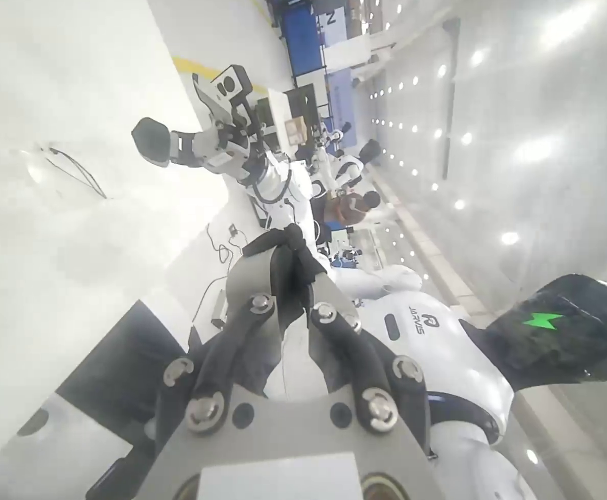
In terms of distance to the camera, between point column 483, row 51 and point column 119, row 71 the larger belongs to point column 483, row 51.
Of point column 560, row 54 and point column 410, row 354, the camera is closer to point column 410, row 354.
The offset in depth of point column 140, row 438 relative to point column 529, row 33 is -9.5 ft.
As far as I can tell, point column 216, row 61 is 7.6 ft from the camera.
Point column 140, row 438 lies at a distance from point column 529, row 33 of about 20.5 ft.
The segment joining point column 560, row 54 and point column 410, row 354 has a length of 17.3 ft.
